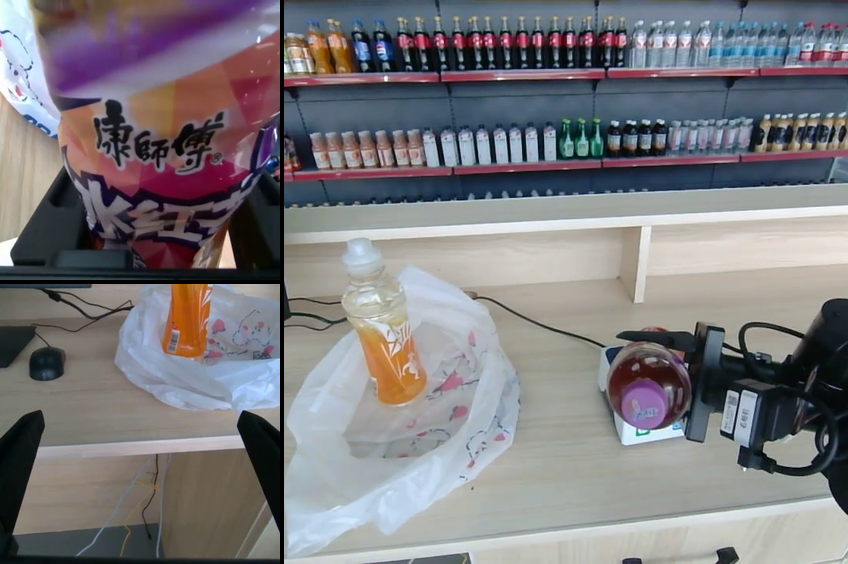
Q: Pick the farther one: the mouse at (x=48, y=363) or the bag at (x=226, y=369).
A: The mouse is the farther one.
Q: What's the distance to the point at (x=231, y=415) from the camera position? No need to be exact.
A: It's about 12 inches away.
Q: Measure the point at (x=81, y=419) to the point at (x=246, y=404), straight line. No need to be exact.
A: The distance is about 7 inches.
Q: Does the point at (x=257, y=533) lie beyond 10 inches of the camera? Reply YES or NO.
A: YES
